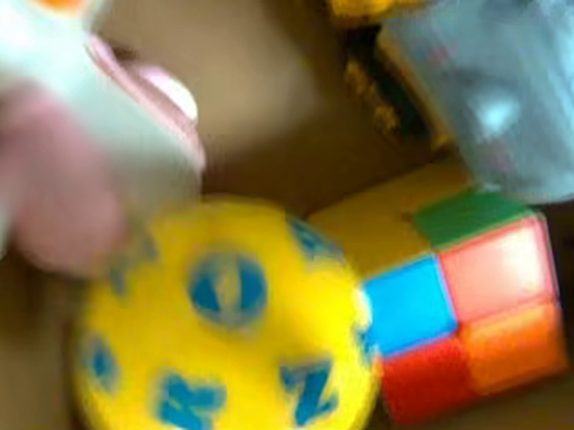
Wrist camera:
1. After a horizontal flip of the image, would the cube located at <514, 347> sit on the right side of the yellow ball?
no
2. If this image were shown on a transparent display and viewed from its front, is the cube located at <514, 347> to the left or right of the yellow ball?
right
